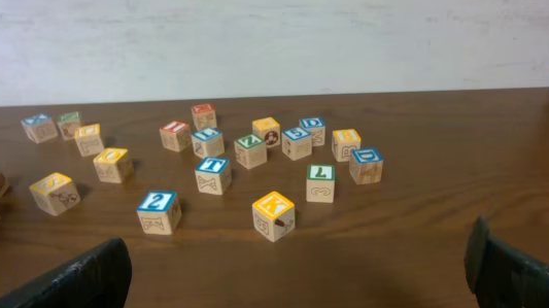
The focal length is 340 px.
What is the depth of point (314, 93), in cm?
62.6
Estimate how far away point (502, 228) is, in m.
0.331
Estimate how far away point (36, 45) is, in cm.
54.7
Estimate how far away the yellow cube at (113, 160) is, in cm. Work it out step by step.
Physical span ≈ 4.2 cm
Edges: (113, 147), (113, 182)
Span in pixels = 182 - 147 = 35 px
Depth = focal length * physical span / span in pixels = 340 * 4.2 / 35 = 40.8 cm
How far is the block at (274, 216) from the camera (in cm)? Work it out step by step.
Physical span ≈ 4.1 cm
Edges: (263, 198), (286, 234)
Span in pixels = sqrt((286 - 263)^2 + (234 - 198)^2) = 43 px
Depth = focal length * physical span / span in pixels = 340 * 4.1 / 43 = 32.4 cm
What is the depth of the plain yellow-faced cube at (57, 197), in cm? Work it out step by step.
Physical span ≈ 3.9 cm
Edges: (46, 177), (64, 210)
Span in pixels = sqrt((64 - 46)^2 + (210 - 177)^2) = 38 px
Depth = focal length * physical span / span in pixels = 340 * 3.9 / 38 = 34.9 cm
